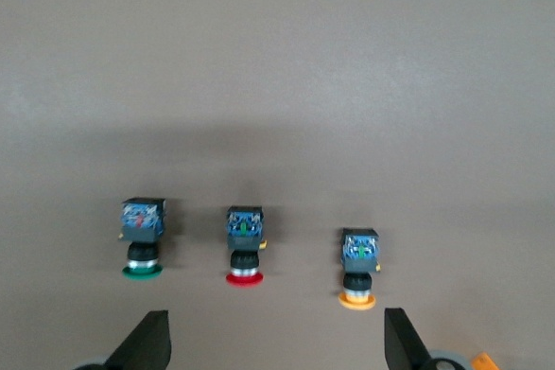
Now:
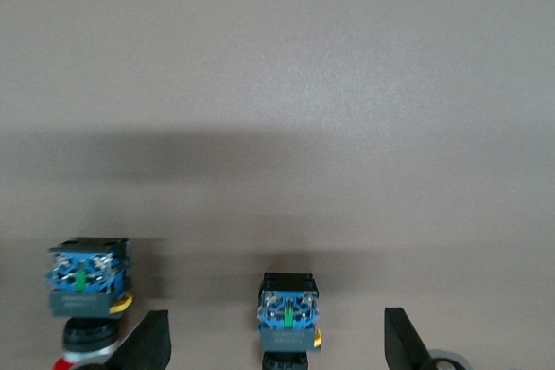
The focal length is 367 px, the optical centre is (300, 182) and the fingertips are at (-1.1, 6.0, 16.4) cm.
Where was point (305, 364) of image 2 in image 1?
[370, 280]
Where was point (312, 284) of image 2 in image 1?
[374, 232]
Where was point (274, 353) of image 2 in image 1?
[351, 273]
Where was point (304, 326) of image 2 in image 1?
[370, 258]
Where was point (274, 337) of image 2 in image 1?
[352, 263]
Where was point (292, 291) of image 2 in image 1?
[363, 235]
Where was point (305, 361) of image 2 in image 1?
[370, 278]
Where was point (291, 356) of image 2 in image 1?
[362, 275]
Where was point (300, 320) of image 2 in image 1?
[368, 254]
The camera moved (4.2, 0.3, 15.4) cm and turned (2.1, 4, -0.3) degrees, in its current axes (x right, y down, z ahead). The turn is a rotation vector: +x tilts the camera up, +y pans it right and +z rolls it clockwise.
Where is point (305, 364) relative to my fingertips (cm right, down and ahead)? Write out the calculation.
In image 1: (370, 280)
Lens distortion: small
With the camera's turn undone = (370, 280) rotated by (-2.1, -4, 0.3) degrees = (344, 294)
Shift in y = 294 − 364 = -70 px
Pixels from centre = 294 − 182 = 112 px
Depth = (focal length × move down − pixels from centre × move ahead) ÷ shift = (367 × 0.3 − 112 × 15.4) ÷ (-70) = (110.1 − 1724.8) ÷ (-70) = -1614.7 ÷ (-70) = 23.1 cm
Right of the camera = (x − centre x) × depth ÷ focal length = (305 − 300) × 23.1 ÷ 367 = 0.3 cm
Down from the camera = (y − centre y) × depth ÷ focal length = (364 − 182) × 23.1 ÷ 367 = 11.5 cm
From the fingertips = (right, down, depth) − fingertips = (0.3, 11.5, 23.1) − (-1.1, 6.0, 16.4) = (1.4, 5.5, 6.7) cm
If I closed now, would that point be between the fingertips? no
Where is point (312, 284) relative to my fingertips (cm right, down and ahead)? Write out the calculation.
In image 1: (374, 232)
Lens distortion: small
With the camera's turn undone = (374, 232) rotated by (-2.1, -4, 0.3) degrees = (348, 245)
Shift in y = 245 − 284 = -39 px
Pixels from centre = 245 − 182 = 63 px
Depth = (focal length × move down − pixels from centre × move ahead) ÷ shift = (367 × 0.3 − 63 × 15.4) ÷ (-39) = (110.1 − 970.2) ÷ (-39) = -860.1 ÷ (-39) = 22.1 cm
Right of the camera = (x − centre x) × depth ÷ focal length = (312 − 300) × 22.1 ÷ 367 = 0.7 cm
Down from the camera = (y − centre y) × depth ÷ focal length = (284 − 182) × 22.1 ÷ 367 = 6.1 cm
From the fingertips = (right, down, depth) − fingertips = (0.7, 6.1, 22.1) − (-1.1, 6.0, 16.4) = (1.8, 0.1, 5.7) cm
If I closed now, would that point be between the fingertips? no
